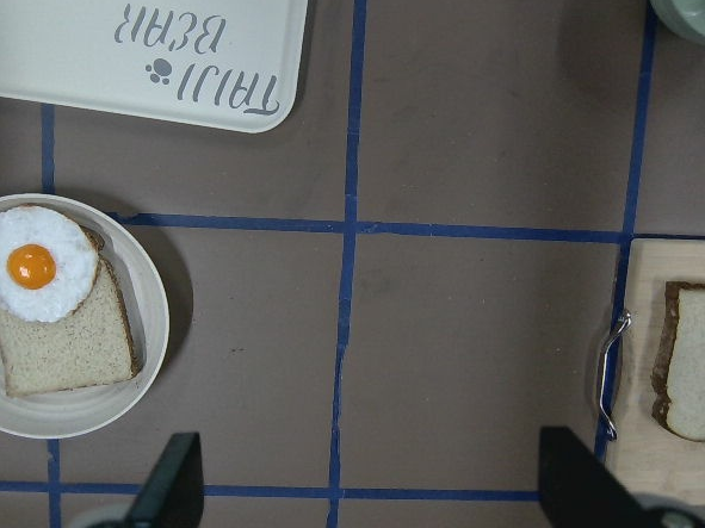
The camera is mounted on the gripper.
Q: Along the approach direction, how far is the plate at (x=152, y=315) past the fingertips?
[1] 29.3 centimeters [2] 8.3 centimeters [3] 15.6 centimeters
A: [1]
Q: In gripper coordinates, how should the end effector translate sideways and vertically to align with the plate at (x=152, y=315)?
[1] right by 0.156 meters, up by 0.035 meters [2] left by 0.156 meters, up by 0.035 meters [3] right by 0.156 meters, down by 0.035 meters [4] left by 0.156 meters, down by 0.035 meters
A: [4]
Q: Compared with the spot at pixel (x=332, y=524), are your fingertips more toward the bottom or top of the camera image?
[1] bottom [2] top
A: [2]
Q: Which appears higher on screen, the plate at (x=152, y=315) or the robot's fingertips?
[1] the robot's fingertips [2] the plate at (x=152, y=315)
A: [2]
